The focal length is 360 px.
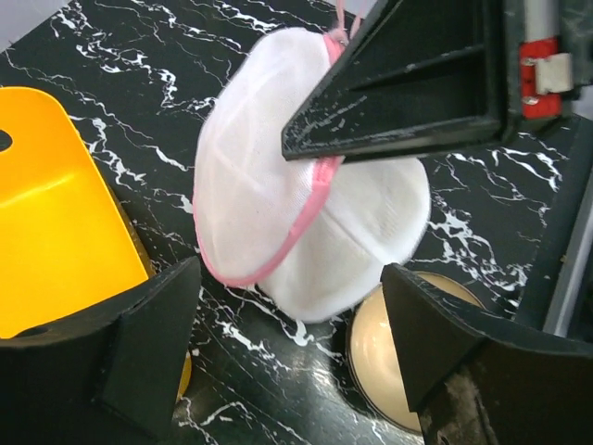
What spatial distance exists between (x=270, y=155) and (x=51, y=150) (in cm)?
31.7

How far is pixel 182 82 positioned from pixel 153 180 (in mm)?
149

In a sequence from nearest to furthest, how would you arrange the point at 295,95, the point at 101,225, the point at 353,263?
the point at 295,95
the point at 353,263
the point at 101,225

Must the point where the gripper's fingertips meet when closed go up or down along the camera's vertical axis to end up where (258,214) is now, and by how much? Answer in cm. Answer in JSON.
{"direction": "up", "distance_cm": 2.4}

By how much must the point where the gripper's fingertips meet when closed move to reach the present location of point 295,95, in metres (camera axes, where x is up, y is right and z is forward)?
(0.076, 0.001, 0.009)

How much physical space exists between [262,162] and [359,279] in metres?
0.09

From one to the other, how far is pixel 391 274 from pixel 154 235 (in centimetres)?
31.2

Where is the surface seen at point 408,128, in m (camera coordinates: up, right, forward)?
(0.034, 0.038, 0.126)

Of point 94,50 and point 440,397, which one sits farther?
point 94,50

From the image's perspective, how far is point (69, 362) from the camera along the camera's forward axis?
63 millimetres

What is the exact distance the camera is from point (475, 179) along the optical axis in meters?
0.44

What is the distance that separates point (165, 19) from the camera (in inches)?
20.19

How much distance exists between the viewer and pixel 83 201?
0.39 metres

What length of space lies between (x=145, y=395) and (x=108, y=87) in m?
0.47

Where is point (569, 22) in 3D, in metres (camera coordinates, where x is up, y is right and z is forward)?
(0.051, 0.068, 0.090)

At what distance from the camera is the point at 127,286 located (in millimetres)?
358

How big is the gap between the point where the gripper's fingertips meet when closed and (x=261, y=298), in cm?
22.6

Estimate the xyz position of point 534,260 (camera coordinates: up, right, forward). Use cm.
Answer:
(-3.8, 26.4, 40.0)

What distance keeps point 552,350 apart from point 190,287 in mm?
110

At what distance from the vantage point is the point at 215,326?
1.156 feet

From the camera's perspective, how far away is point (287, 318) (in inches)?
14.13

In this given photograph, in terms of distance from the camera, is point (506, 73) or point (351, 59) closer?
point (506, 73)

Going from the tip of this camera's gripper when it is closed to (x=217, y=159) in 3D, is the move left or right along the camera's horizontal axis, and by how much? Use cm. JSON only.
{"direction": "left", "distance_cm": 3.7}

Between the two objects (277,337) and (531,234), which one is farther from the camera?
(531,234)

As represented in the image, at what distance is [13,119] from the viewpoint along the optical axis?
1.068ft

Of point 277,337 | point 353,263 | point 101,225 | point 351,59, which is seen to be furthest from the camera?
point 101,225

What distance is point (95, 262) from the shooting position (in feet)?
1.20
